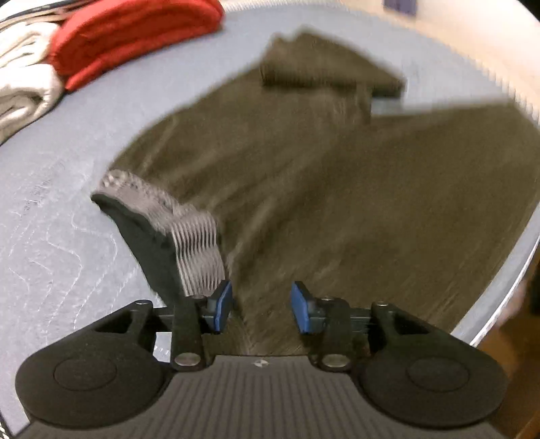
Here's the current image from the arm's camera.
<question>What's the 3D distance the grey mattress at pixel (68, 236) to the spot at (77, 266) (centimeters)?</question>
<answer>5 cm</answer>
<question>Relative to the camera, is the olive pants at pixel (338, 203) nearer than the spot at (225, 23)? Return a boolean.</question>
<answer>true</answer>
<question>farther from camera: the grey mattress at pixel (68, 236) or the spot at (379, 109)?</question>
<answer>the spot at (379, 109)</answer>
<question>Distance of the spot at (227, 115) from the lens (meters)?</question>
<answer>0.32 m</answer>
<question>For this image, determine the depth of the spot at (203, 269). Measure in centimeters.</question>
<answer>18 cm</answer>
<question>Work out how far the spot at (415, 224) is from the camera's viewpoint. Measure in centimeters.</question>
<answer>21 cm</answer>
